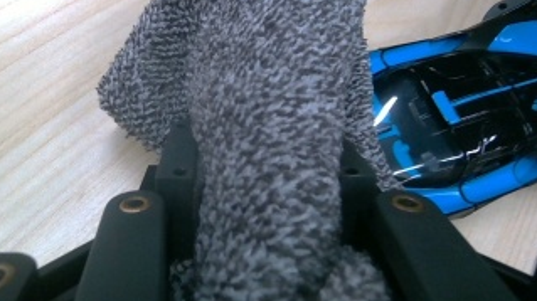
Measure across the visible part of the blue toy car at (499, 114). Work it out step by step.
True size ≈ 6.2 cm
Edges: (465, 30), (529, 184)
Size in pixels = √((529 − 465)² + (184 − 30)²) = 167 px
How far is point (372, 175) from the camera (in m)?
0.073
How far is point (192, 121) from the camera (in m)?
0.088
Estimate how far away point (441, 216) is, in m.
0.066
